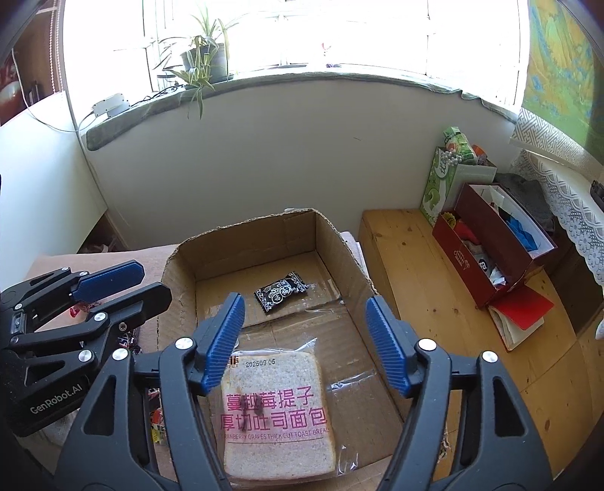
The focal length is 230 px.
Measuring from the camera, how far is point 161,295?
113 millimetres

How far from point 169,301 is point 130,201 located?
0.777 m

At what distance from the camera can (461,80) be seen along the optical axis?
3.311 feet

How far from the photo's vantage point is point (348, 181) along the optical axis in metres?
0.684

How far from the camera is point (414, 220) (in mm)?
721

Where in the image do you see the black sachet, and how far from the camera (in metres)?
(281, 291), 0.229 metres

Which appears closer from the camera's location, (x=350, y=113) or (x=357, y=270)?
(x=357, y=270)

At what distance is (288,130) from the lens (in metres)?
0.566

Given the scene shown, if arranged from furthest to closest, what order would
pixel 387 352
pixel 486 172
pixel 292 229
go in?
pixel 486 172, pixel 292 229, pixel 387 352

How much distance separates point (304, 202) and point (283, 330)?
0.550 m

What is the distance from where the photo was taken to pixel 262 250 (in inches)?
10.50

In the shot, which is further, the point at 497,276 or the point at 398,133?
the point at 398,133

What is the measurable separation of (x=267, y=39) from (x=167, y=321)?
4.385 feet

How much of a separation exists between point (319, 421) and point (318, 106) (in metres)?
0.611

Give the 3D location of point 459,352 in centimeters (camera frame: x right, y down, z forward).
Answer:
(35.0, 25.7, 38.8)

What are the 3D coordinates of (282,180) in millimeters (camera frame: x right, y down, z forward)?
(-62, -167, 667)

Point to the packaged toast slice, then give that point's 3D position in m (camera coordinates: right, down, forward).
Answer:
(277,411), at (-0.017, 0.114, 0.121)

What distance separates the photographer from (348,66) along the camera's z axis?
3.217 feet

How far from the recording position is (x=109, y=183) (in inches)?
23.29
